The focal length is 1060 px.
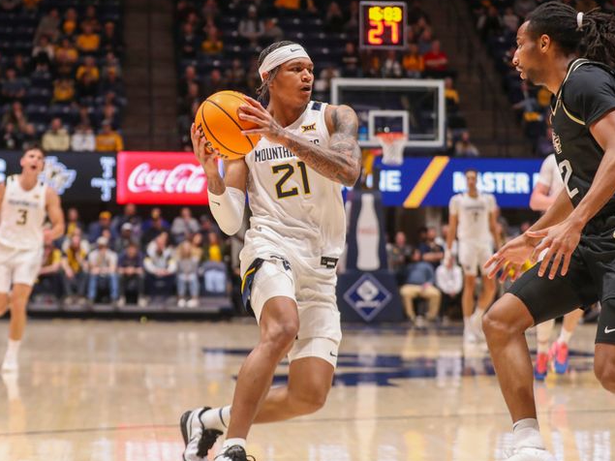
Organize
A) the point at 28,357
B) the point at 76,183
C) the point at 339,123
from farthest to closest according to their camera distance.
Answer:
the point at 76,183 > the point at 28,357 > the point at 339,123

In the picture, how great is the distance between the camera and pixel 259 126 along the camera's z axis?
4425mm

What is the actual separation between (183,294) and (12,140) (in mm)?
3808

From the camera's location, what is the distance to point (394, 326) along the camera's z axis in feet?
49.0

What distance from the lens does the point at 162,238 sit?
54.4 feet

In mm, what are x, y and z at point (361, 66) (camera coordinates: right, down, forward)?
(991, -3001, 19291)

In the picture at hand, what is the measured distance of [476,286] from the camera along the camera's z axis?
16.7 meters

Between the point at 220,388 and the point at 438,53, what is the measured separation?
42.4ft

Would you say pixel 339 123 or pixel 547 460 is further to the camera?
pixel 339 123

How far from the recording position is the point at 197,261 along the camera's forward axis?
16468mm

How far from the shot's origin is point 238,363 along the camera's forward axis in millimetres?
10010

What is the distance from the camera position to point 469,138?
1933 centimetres

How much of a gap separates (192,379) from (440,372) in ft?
7.19

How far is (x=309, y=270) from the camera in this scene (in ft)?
15.7

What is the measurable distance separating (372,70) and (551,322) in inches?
377

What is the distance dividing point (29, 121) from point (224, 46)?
410 cm

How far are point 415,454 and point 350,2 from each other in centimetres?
1711

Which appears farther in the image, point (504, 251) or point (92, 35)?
point (92, 35)

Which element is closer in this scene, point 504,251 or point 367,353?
point 504,251

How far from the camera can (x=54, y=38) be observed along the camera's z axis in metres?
19.6

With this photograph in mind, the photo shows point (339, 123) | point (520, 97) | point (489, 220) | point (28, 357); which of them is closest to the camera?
point (339, 123)

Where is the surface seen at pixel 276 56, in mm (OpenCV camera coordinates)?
(-144, -810, 4929)

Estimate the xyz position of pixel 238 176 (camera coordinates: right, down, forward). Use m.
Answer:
(-0.32, -0.25, 4.98)
